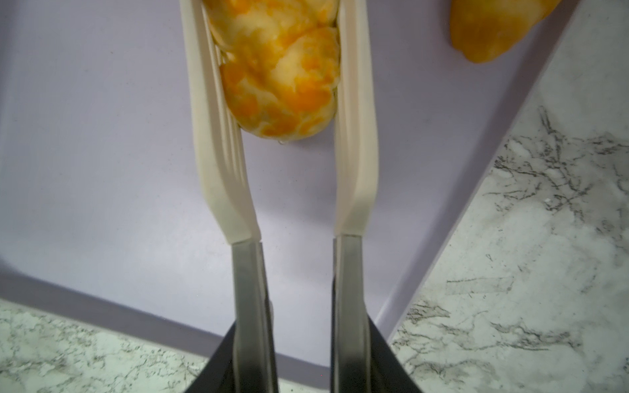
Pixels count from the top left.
Query: I'd like to know how much farther the spot at pixel 220,312 is than the spot at pixel 52,85 from where the camera is. Answer in centimeters. Reply in plain English.
Result: 4.7 cm more distance.
Query: is the spot at pixel 416,35 closer than 25 cm to the camera
Yes or no?
Result: Yes.
Query: Let me check the distance from the spot at pixel 52,85 to the spot at pixel 322,244. Answer in centimeters. Reply in plain English.
Result: Somewhere around 17.1 cm.
